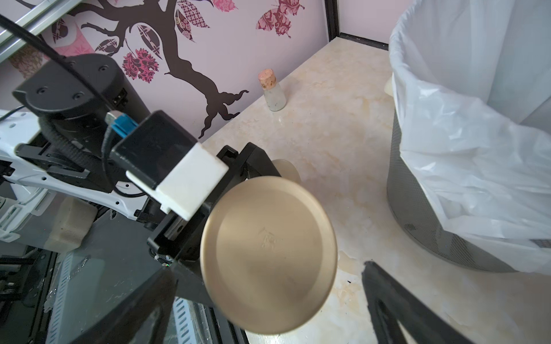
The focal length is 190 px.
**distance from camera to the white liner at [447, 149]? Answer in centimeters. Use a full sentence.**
From the viewpoint of this photo, the white liner at [447, 149] is 12.9cm away.

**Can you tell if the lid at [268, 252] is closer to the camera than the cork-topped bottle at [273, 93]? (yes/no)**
yes

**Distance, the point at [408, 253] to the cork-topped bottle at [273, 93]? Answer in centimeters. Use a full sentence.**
In the real scene, the point at [408, 253] and the cork-topped bottle at [273, 93] are separated by 48.8cm, point to point.

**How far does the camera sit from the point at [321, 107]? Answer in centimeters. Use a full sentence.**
From the viewpoint of this photo, the point at [321, 107] is 57.2cm away.

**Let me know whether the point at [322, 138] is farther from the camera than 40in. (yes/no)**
no

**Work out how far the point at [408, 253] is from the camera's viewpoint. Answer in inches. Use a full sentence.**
From the viewpoint of this photo, the point at [408, 253] is 12.8in away.

